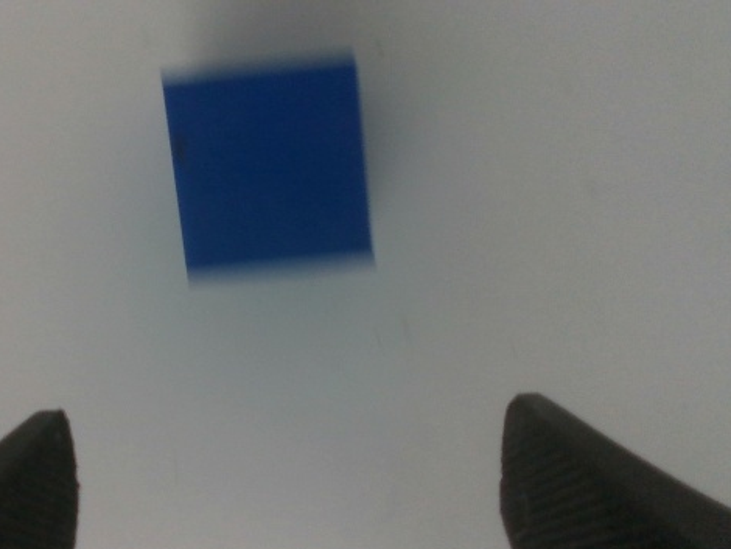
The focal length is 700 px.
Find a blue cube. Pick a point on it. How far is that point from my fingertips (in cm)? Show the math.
Where the fingertips would meet: at (300, 452), depth ≈ 11.9 cm
Blue cube: at (262, 123), depth ≈ 18.2 cm
Ahead = object depth − fingertip depth = 18.2 − 11.9 = 6.3 cm
Right of the fingertips ≈ -0.8 cm
Down from the fingertips ≈ -7.0 cm
Straight-line distance = √(ahead² + right² + down²) = √(6.3² + (-0.8)² + (-7.0)²) = 9.5 cm
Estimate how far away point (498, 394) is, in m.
0.25
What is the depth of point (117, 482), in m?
0.26
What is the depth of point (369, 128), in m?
0.23
